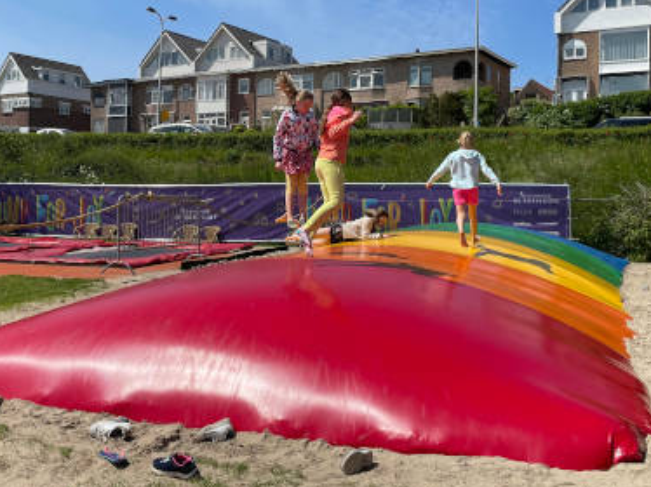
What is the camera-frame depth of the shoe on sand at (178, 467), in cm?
323.2
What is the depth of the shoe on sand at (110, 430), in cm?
376.8
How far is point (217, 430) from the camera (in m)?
3.668
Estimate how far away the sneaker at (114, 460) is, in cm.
338.1
